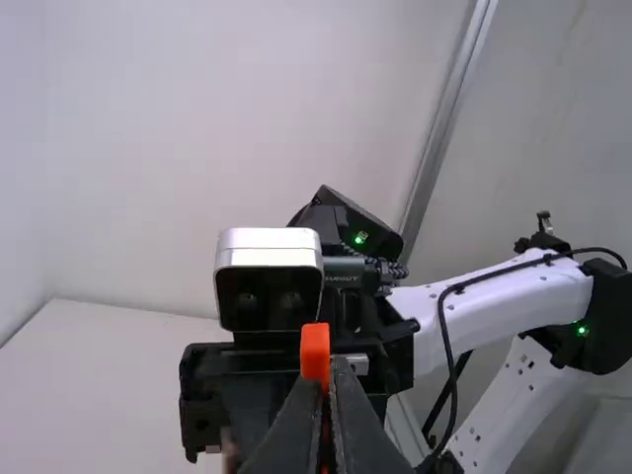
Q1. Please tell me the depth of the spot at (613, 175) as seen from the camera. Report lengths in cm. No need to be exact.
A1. About 92 centimeters

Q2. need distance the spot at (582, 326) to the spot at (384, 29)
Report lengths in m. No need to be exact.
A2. About 0.65 meters

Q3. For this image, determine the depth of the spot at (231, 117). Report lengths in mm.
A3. About 784 millimeters

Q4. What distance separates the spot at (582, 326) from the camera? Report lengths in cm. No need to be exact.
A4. About 36 centimeters

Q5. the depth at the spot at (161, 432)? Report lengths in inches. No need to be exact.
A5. About 25 inches

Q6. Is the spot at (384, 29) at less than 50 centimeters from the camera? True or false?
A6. False

